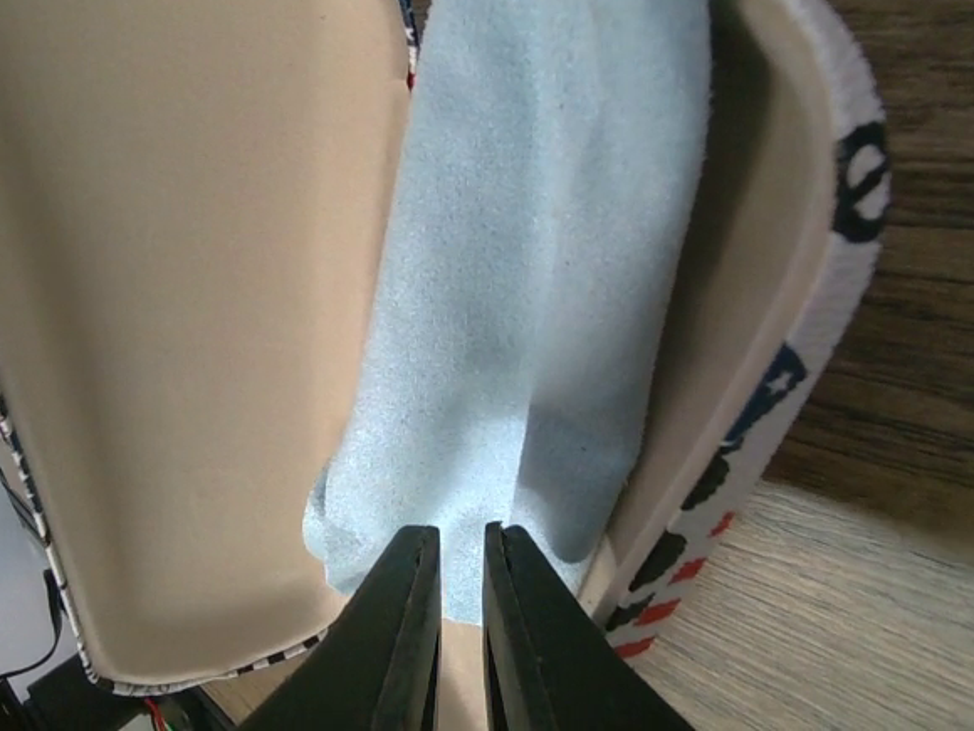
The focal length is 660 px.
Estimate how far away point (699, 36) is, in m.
0.06
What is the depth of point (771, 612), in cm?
10.0
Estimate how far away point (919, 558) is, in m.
0.08
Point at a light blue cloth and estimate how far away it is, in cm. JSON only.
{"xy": [551, 158], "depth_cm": 7.0}
